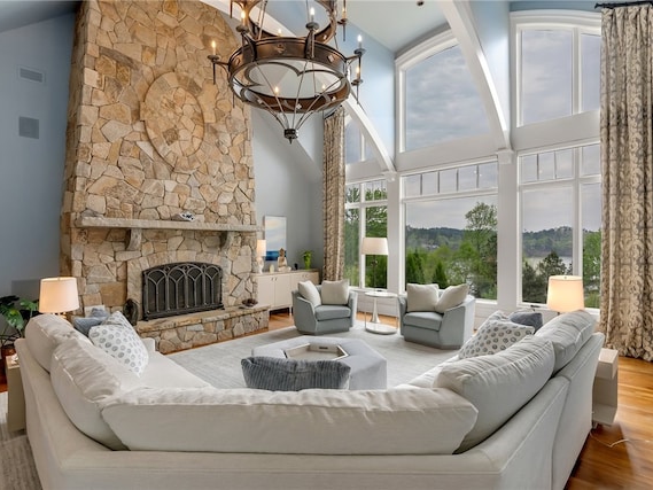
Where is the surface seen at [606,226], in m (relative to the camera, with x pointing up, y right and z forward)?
(0.22, 3.38, 4.30)

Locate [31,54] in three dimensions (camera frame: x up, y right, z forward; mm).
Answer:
(2344, -3616, 4689)

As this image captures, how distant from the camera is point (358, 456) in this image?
43.7 inches

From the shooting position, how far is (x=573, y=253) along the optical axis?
4797 mm

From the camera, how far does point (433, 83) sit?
6272 millimetres

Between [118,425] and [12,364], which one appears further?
[12,364]

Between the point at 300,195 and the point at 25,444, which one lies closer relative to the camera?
the point at 25,444

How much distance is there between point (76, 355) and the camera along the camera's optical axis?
66.6 inches

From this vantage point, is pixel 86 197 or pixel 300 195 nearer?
pixel 86 197

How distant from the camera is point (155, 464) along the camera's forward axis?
1095 millimetres

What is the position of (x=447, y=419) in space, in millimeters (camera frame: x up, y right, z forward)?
(-548, 381, 1143)

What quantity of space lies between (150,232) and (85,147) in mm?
1230

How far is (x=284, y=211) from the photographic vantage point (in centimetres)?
765

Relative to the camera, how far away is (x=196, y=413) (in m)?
1.17

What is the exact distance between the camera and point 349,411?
3.79 feet

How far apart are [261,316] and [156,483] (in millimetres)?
4736

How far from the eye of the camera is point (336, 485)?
1064 mm

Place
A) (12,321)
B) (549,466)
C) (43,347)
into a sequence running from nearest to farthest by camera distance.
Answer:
(549,466)
(43,347)
(12,321)

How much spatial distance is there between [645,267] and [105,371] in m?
5.14

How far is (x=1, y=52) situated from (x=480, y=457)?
245 inches

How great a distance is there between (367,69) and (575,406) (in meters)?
5.71

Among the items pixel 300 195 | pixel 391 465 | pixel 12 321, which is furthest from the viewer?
pixel 300 195

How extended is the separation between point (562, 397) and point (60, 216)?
5.61 meters
